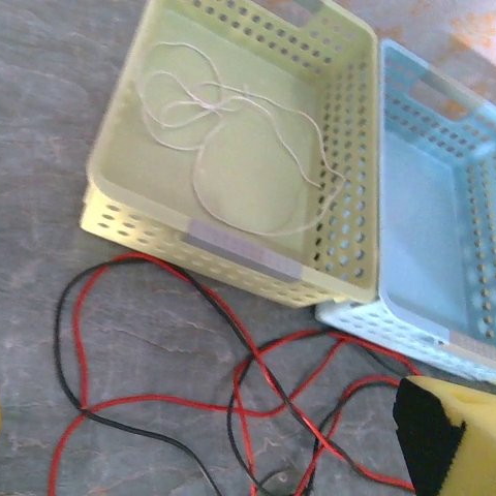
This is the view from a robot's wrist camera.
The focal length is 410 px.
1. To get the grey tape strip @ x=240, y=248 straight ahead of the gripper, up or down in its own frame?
down
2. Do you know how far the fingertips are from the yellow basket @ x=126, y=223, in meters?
0.184 meters
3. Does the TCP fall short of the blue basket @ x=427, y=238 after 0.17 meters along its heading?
yes
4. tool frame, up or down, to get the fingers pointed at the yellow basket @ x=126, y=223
down
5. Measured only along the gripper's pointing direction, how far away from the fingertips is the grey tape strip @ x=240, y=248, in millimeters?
150 millimeters
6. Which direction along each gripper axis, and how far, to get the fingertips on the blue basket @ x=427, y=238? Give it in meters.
right 0.256 meters, then down 0.110 meters, then forward 0.339 meters
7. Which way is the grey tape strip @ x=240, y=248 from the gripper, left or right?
right
